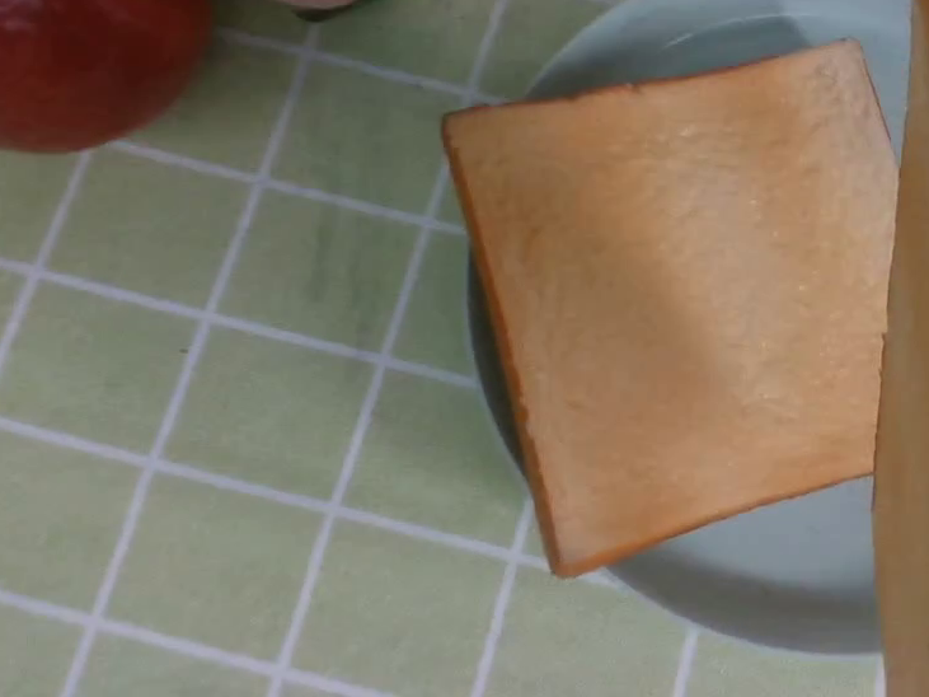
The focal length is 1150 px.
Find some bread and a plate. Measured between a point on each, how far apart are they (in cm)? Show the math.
Bread: at (678, 202), depth ~ 28.3 cm
Plate: at (763, 578), depth ~ 29.2 cm
Offset across the image ~ 9.7 cm
Depth offset = 29.2 - 28.3 = 0.9 cm
Total distance = sqrt(offset across the image**2 + depth offset**2) = sqrt(9.7**2 + 0.9**2) = 9.7 cm
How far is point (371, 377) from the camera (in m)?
0.31
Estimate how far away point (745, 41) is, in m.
0.33
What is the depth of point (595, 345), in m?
0.27
